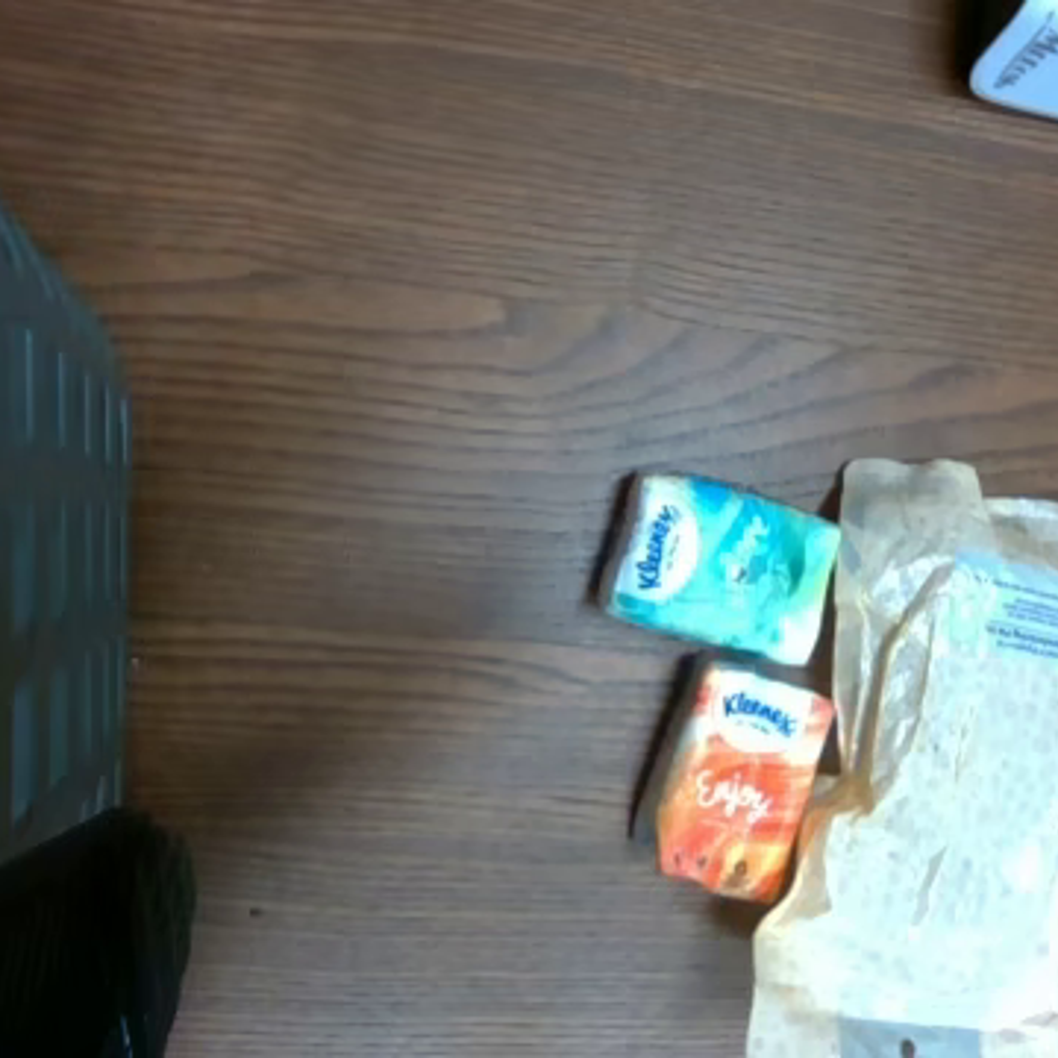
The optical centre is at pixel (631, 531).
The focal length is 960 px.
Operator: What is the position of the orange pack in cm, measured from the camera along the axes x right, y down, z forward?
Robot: (3.3, 9.1, 33.1)
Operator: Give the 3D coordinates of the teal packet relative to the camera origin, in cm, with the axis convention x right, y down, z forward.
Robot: (3.0, 1.3, 32.7)
